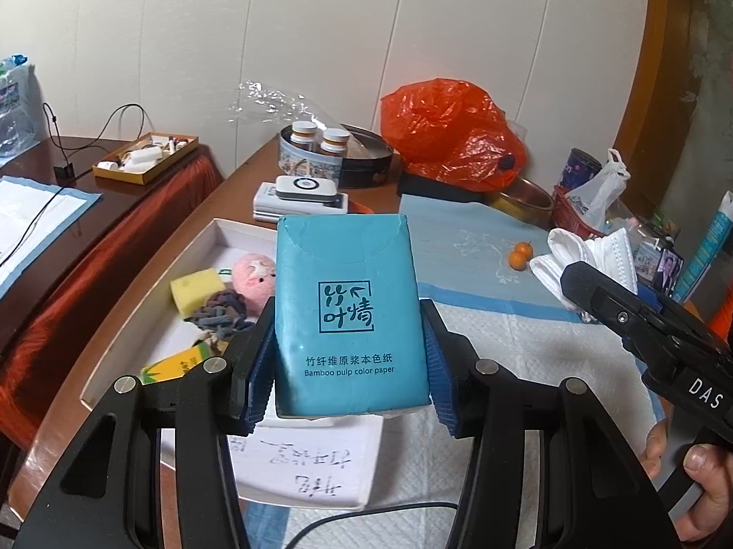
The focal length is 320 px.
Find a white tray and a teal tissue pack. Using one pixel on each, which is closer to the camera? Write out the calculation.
White tray: at (320, 464), depth: about 21.2 cm
Teal tissue pack: at (351, 353), depth: about 9.1 cm
Compare the depths: 9.1 < 21.2
Closer: teal tissue pack
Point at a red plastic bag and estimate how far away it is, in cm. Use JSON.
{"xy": [448, 129], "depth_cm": 57.6}
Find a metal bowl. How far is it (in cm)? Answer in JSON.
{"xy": [519, 205], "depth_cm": 59.4}
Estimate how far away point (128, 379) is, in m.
0.064
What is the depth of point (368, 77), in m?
0.753
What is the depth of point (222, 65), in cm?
75.6
